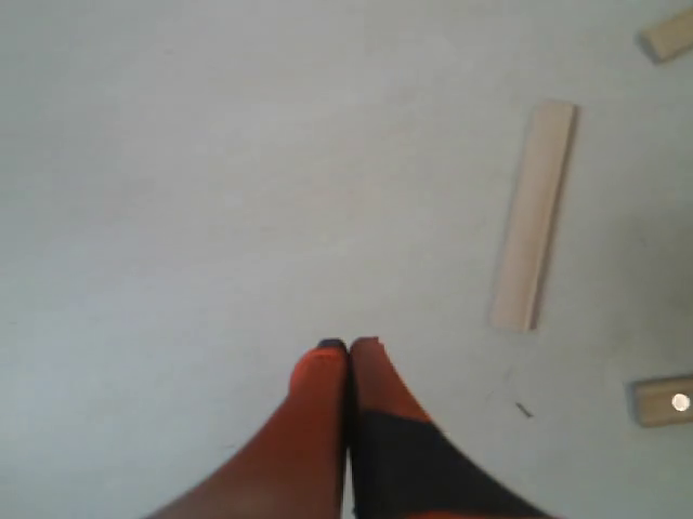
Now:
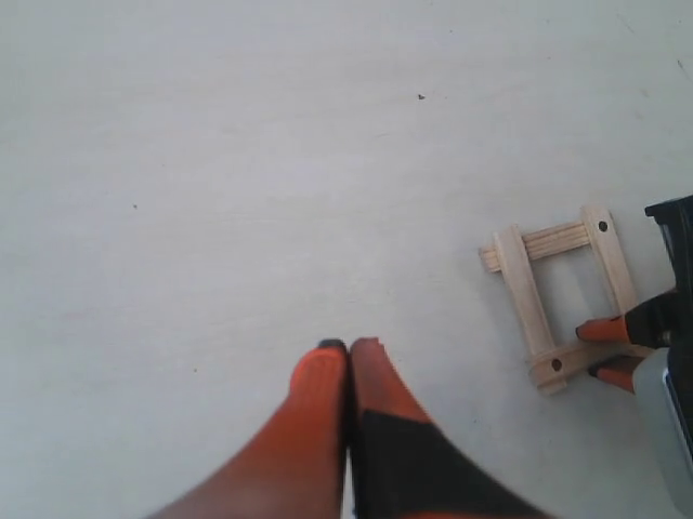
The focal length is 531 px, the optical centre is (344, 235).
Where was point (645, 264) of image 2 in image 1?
out of view
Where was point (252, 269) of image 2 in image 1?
[300, 94]
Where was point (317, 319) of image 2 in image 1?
[395, 142]
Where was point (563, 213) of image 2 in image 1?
out of view
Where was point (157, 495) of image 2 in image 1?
[243, 370]
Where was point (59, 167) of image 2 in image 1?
[48, 16]
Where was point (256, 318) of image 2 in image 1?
[316, 155]
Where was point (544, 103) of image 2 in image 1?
out of view
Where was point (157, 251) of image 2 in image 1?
[181, 95]
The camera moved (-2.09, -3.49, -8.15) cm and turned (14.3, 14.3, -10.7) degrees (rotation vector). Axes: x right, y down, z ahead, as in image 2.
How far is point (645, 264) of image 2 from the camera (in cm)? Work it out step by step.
Same point in image 1: out of view, so can't triangulate
Depth by eye ≈ 41.1 cm
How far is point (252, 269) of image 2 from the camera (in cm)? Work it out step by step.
Same point in image 1: (300, 94)
Lens distortion: small
Corrected for the turn = (300, 94) rotated by (-14.3, -14.3, 10.7) degrees = (181, 208)
Shift in x = 181 − 252 = -71 px
Pixels from centre = 181 − 344 = -163 px
Depth = (focal length × move right − pixels from centre × move ahead) / shift = (531 × (-2.09) − (-163) × (-8.15)) / (-71) = (-1109.79 − 1328.45) / (-71) = -2438.24 / (-71) = 34.3 cm
